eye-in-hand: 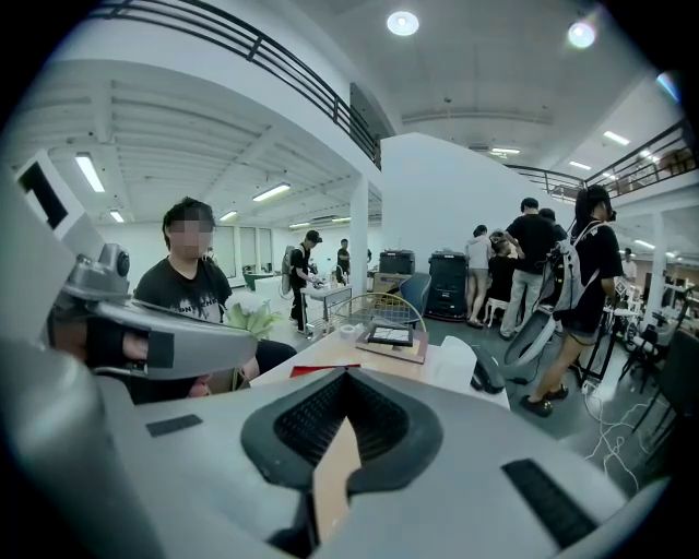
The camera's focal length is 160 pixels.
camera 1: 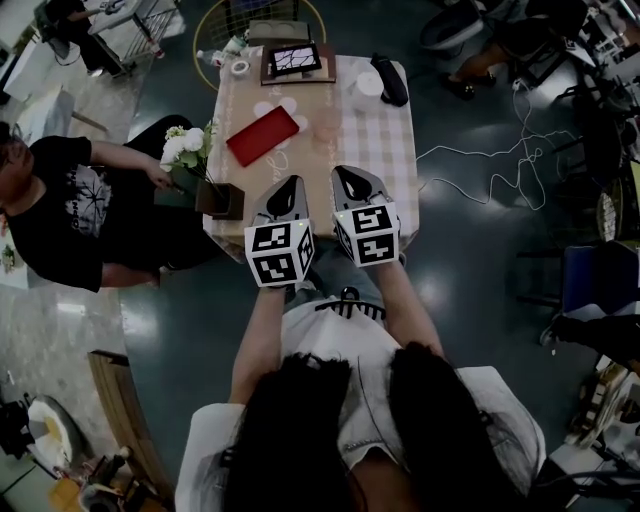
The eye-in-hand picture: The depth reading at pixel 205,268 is 0.60 m.
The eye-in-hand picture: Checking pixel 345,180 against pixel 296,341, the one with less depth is pixel 296,341.
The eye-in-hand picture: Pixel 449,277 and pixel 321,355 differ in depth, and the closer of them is pixel 321,355.
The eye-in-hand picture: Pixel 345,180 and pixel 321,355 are 3.36 m apart.
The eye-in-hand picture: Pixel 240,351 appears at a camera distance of 0.09 m.
